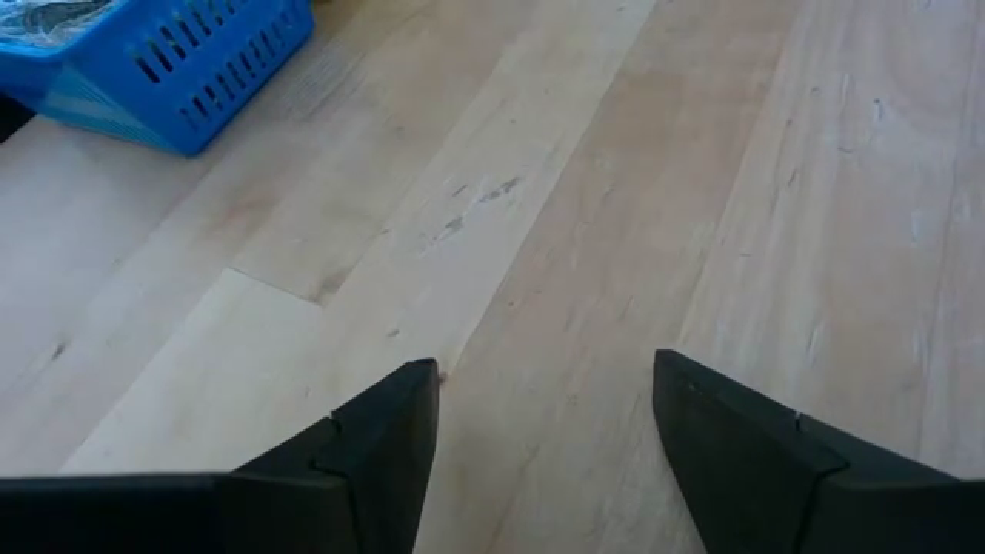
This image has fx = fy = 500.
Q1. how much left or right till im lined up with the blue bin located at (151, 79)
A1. left: 13.9 centimeters

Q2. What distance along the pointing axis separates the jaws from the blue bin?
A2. 10.2 centimeters

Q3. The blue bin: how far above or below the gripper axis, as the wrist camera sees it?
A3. up: 6.4 centimeters

